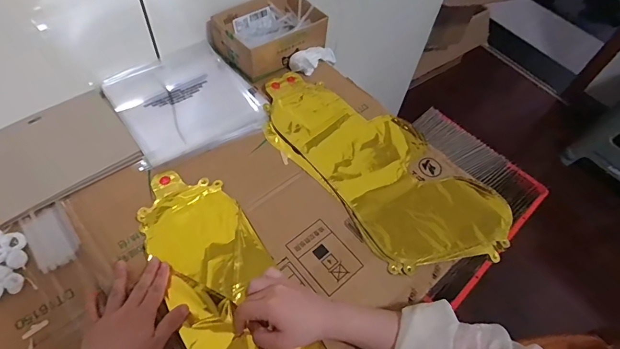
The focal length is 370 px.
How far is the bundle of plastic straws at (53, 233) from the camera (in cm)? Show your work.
Endpoints: (39, 213), (65, 264)
Actual size ≈ 7.3 cm
Size in the image = √((65 - 39)² + (264 - 213)²) = 57 px
Distance from the camera = focal length · actual size / size in the image = 370 · 7.3 / 57 = 47.4 cm
